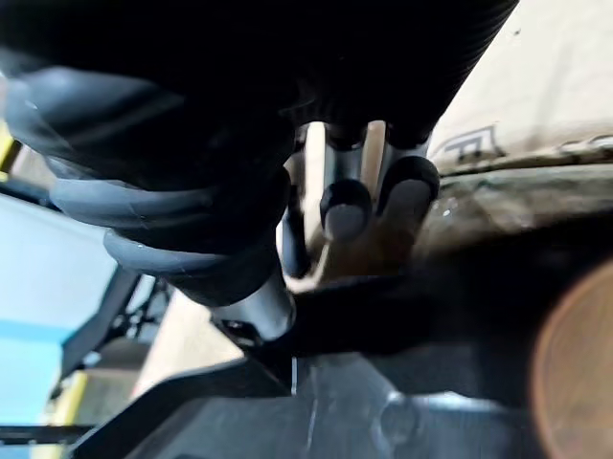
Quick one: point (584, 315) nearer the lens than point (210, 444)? Yes
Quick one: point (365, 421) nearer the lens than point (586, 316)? No
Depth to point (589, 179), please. 0.115 meters
